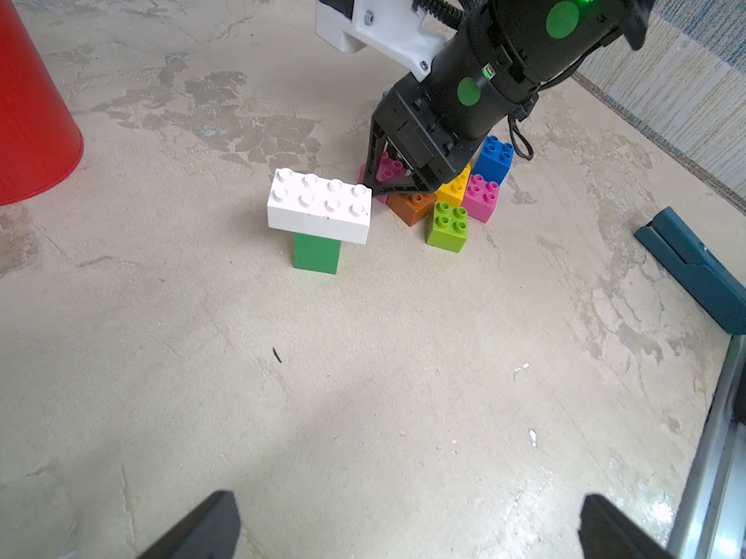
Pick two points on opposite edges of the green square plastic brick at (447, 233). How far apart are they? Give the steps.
Physical size ≈ 3.8 cm
Edges: (444, 248), (454, 207)
Size in the image = √((454 - 444)² + (248 - 207)²) = 42 px
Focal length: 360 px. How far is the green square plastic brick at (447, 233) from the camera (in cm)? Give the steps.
Depth = focal length × physical size / size in the image = 360 × 3.8 / 42 = 32.6 cm
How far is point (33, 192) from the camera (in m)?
0.240
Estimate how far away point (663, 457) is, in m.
0.278
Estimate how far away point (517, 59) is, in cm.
20.2
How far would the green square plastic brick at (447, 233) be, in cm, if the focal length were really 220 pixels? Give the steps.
Depth = focal length × physical size / size in the image = 220 × 3.8 / 42 = 19.9 cm
